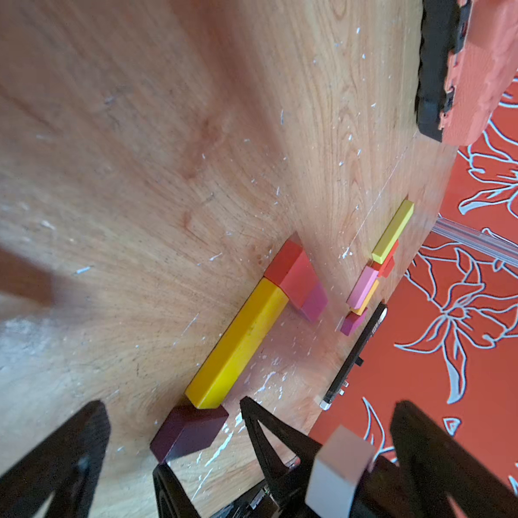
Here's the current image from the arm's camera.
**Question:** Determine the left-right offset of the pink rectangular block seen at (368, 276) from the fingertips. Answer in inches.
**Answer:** 6.8 to the right

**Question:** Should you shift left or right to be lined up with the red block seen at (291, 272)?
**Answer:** right

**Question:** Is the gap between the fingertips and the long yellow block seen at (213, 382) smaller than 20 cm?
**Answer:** Yep.

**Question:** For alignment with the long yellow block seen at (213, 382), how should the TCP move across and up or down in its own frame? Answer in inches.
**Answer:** 0.9 to the left, 2.7 down

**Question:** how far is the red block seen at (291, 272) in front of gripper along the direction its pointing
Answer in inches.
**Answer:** 4.3

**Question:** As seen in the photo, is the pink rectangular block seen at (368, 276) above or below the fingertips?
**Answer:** Above.

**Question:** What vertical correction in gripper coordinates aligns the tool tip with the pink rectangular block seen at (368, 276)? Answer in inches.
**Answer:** 5.1 down

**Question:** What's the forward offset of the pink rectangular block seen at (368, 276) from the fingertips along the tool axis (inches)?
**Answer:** 11.5

